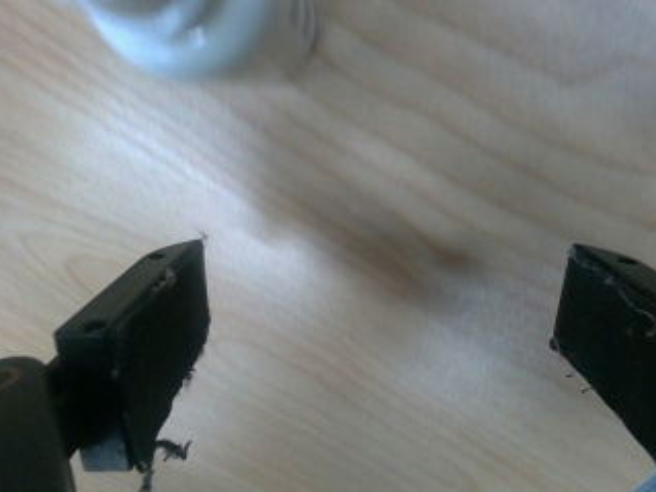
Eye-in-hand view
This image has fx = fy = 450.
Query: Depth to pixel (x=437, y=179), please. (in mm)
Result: 119
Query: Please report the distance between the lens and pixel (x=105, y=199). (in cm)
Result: 13.1
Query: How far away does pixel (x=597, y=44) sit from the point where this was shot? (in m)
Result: 0.105
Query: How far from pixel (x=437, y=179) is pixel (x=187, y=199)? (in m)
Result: 0.070
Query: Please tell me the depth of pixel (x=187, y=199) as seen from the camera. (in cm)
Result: 12.8
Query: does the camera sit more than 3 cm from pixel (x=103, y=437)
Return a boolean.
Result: true
